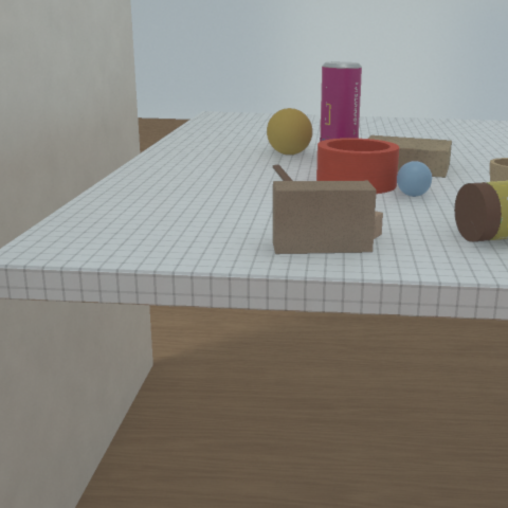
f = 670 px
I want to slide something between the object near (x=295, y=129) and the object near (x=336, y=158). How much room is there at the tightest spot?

112 millimetres

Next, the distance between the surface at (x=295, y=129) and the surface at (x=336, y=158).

189 millimetres

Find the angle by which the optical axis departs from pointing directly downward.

70 degrees

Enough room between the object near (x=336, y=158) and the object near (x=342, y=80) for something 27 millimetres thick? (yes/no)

Yes

